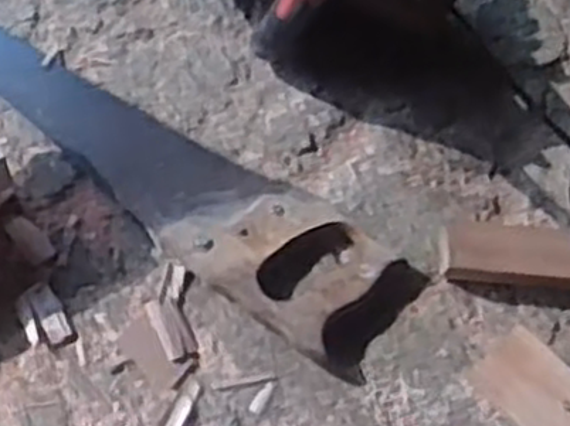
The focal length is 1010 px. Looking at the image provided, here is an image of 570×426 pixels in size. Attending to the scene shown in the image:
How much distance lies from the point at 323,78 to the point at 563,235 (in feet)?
0.822

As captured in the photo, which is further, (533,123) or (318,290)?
(533,123)

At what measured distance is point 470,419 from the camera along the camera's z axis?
2.624ft

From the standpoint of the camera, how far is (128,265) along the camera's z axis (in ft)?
2.753

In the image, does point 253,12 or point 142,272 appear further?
point 253,12

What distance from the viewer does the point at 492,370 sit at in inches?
31.15

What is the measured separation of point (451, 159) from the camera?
89.4cm

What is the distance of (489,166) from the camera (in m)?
0.894

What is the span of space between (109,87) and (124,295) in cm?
20.5

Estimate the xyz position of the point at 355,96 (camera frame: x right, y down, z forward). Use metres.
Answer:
(0.063, -0.104, 0.912)

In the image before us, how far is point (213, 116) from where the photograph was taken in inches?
35.52

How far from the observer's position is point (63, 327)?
80.7 centimetres

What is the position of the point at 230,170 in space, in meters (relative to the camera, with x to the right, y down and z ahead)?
(-0.047, -0.037, 0.870)

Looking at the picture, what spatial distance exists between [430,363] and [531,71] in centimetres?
30.0

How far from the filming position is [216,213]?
84.2cm

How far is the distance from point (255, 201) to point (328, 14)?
17.4 cm

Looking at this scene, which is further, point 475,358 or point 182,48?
point 182,48

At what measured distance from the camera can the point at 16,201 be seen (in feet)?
2.804

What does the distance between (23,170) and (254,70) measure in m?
0.227

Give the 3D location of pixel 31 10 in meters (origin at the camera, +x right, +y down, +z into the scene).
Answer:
(-0.237, -0.190, 0.944)

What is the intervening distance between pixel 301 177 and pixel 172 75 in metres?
0.153
